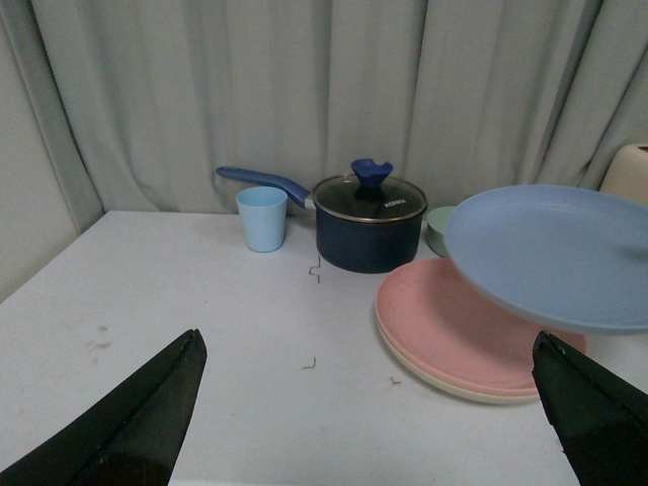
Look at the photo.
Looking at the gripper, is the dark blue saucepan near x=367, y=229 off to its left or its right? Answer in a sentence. Relative to the gripper, the dark blue saucepan near x=367, y=229 is on the right.
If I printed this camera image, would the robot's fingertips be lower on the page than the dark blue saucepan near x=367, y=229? Yes.
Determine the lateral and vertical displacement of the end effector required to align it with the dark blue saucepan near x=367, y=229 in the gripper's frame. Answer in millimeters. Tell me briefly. Shift 49mm to the right and 176mm down.
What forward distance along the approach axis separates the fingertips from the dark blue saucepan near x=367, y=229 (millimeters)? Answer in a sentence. Counting only the direction the gripper points, the dark blue saucepan near x=367, y=229 is ahead of the jaw tips by 400mm.
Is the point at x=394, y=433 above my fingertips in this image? No.
